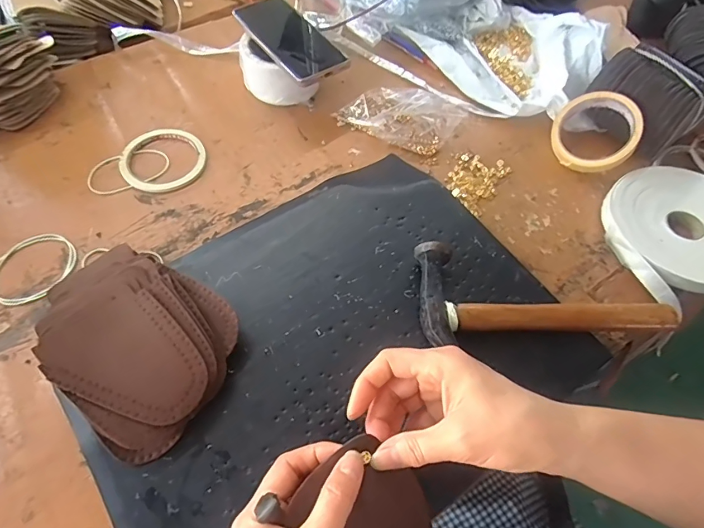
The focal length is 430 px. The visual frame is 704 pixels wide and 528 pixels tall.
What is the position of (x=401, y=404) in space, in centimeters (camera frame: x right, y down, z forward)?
(3.7, 10.4, 32.2)

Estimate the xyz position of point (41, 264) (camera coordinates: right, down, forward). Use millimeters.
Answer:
(-310, 0, 431)

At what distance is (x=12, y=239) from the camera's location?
17.47 inches

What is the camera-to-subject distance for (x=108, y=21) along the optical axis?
61.1cm

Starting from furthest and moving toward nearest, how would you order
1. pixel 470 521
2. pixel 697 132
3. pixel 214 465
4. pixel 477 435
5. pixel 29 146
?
1. pixel 697 132
2. pixel 29 146
3. pixel 470 521
4. pixel 214 465
5. pixel 477 435

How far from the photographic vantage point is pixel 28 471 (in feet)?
1.123

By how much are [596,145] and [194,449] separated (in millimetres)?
573

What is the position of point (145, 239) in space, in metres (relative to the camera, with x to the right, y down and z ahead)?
(-0.216, -0.026, 0.453)

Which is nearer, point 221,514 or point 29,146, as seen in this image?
point 221,514

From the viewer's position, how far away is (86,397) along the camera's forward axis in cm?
32.2

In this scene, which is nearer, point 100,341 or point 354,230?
point 100,341

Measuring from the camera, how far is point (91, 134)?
1.714 feet

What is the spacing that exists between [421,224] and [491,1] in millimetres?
423

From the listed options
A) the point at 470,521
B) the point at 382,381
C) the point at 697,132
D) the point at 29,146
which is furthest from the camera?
the point at 697,132

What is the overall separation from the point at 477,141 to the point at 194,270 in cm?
37.4

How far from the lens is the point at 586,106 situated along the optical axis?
54.1 cm

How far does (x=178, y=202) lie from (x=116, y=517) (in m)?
0.302

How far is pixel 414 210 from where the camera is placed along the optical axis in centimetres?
46.3

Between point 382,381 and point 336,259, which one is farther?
point 336,259

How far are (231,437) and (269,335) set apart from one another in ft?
0.289

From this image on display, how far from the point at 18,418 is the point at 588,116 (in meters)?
0.700

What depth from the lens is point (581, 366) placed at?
39.5cm

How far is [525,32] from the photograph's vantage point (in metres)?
0.649
